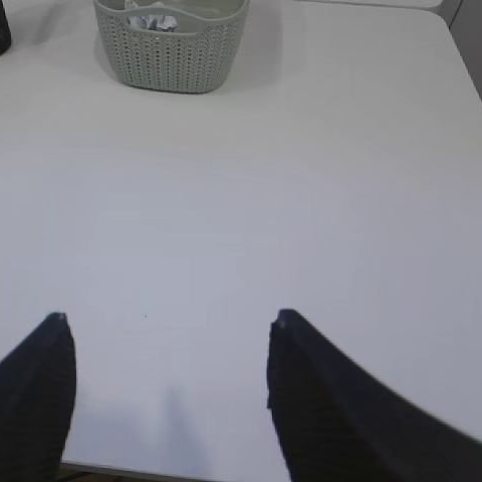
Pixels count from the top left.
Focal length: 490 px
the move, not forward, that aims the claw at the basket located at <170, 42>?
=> right by 9 mm, up by 34 mm
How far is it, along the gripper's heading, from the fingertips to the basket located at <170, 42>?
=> 405 mm
